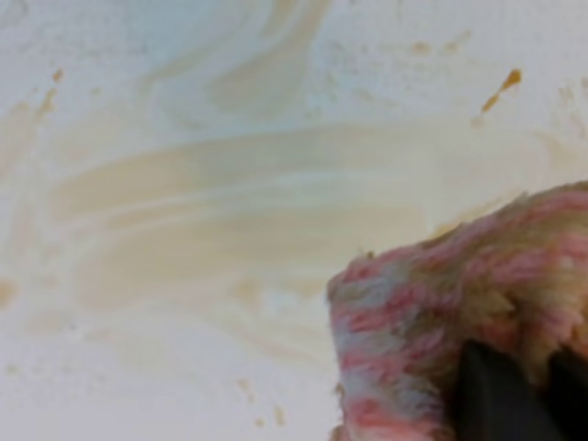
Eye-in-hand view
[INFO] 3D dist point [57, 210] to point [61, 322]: 2.2 inches.
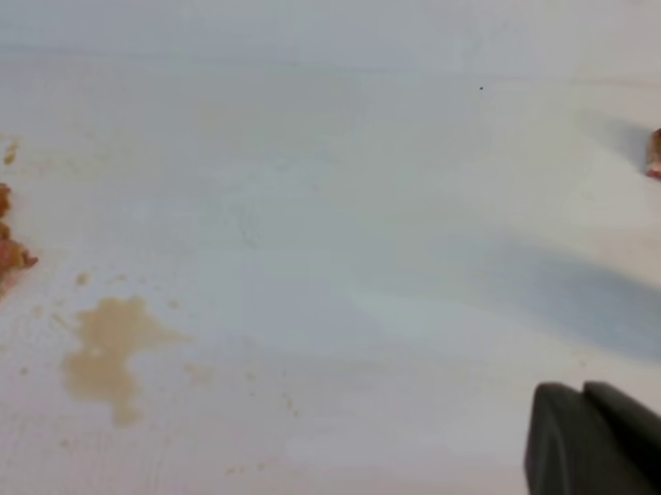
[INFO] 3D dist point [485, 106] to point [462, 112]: 1.0 inches.
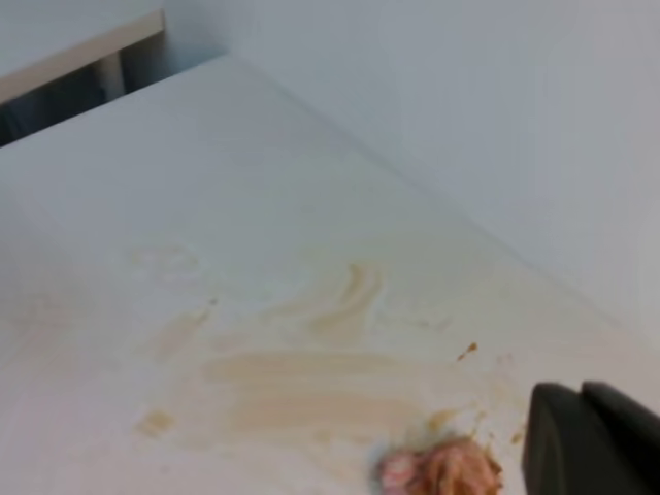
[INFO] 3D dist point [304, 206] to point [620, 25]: 12.2 inches.
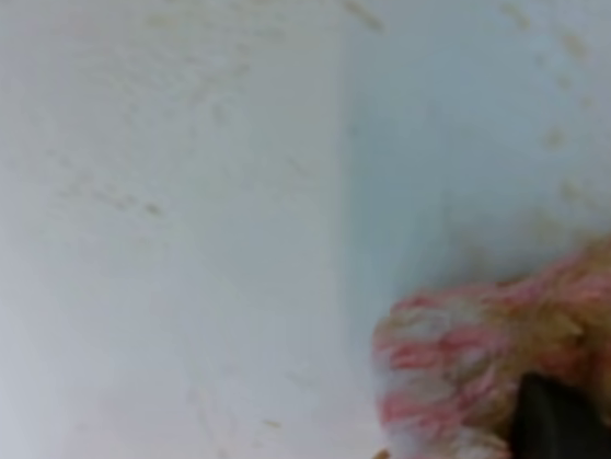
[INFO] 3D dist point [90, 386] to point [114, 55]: 3.1 inches.
